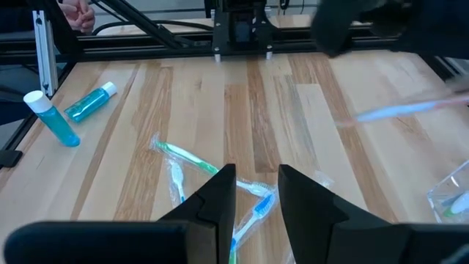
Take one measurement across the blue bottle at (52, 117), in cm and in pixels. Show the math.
True size ≈ 9.3 cm
Edge pixels: (29, 92), (76, 145)
Apparent size = √((76 - 29)² + (145 - 92)²) = 71 px
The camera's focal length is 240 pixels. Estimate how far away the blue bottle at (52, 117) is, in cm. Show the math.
Distance = focal length · true size / apparent size = 240 · 9.3 / 71 = 31.4 cm
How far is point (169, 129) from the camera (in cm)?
37.5
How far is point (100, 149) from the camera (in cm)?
35.3
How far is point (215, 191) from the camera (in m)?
0.076
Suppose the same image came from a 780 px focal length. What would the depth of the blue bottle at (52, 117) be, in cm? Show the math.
Distance = focal length · true size / apparent size = 780 · 9.3 / 71 = 102.2 cm
